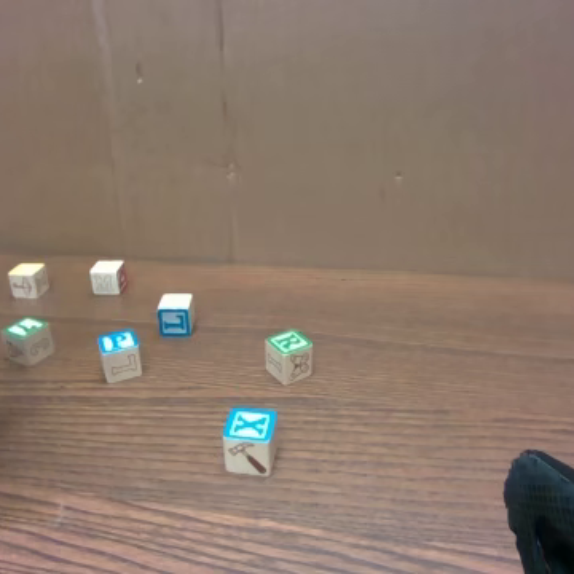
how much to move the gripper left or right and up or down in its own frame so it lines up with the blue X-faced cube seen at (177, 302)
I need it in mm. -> 81 mm left, 148 mm down
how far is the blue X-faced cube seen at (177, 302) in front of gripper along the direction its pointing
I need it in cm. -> 36.9 cm
